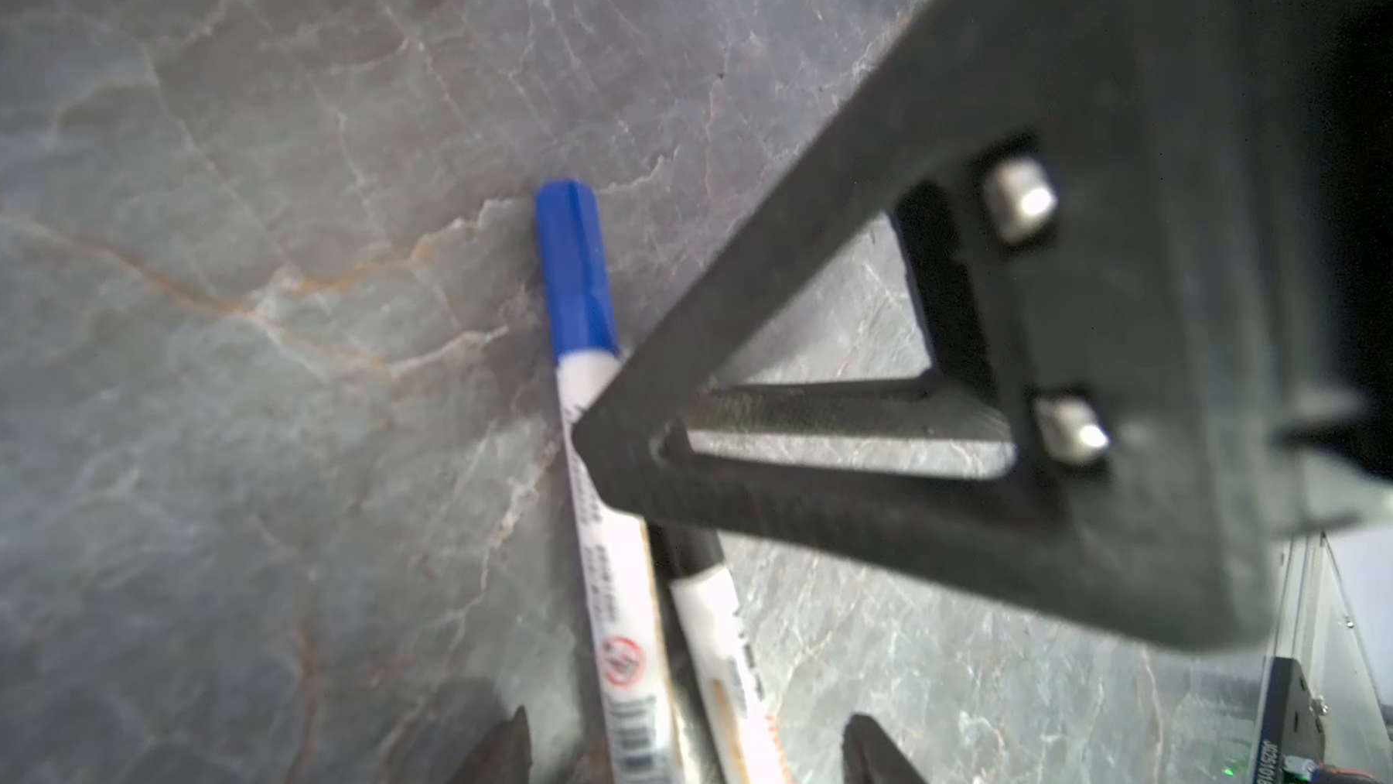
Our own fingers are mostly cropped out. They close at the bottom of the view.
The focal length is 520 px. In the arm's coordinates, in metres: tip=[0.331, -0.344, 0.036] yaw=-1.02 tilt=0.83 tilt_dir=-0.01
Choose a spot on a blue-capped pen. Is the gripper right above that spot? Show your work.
Blue-capped pen: pixel (619, 610)
Going straight down, the gripper lands at: (651, 747)
Offset right in the image ≈ -0.006 m
Offset up in the image ≈ 0.024 m
Image right, in the arm's axes = (cos(yaw), sin(yaw)) = (cos(-1.02), sin(-1.02)) = (0.523, -0.852)
Image up, in the arm's axes = (-sin(yaw), cos(yaw)) = (0.852, 0.523)
Move = offset right × image right + offset up × image up = -0.006 × (0.523, -0.852) + 0.024 × (0.852, 0.523) = (0.017, 0.018) m
Goal = tip + move = (0.331, -0.344) + (0.017, 0.018) = (0.348, -0.326) m
Length of the move = √(0.017² + 0.018²) = 0.025 m
Lined up (within 0.02 m)? 0.025 ≥ 0.02, so no
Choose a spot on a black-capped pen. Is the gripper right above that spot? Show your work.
Black-capped pen: pixel (716, 633)
Going straight down, the gripper lands at: (651, 747)
Offset right in the image ≈ 0.015 m
Offset up in the image ≈ 0.019 m
Image right, in the arm's axes = (cos(yaw), sin(yaw)) = (cos(-1.02), sin(-1.02)) = (0.523, -0.852)
Image up, in the arm's axes = (-sin(yaw), cos(yaw)) = (0.852, 0.523)
Move = offset right × image right + offset up × image up = 0.015 × (0.523, -0.852) + 0.019 × (0.852, 0.523) = (0.024, -0.003) m
Goal = tip + move = (0.331, -0.344) + (0.024, -0.003) = (0.355, -0.347) m
Length of the move = √(0.024² + (-0.003)²) = 0.024 m
Lined up (within 0.02 m)? 0.024 ≥ 0.02, so no
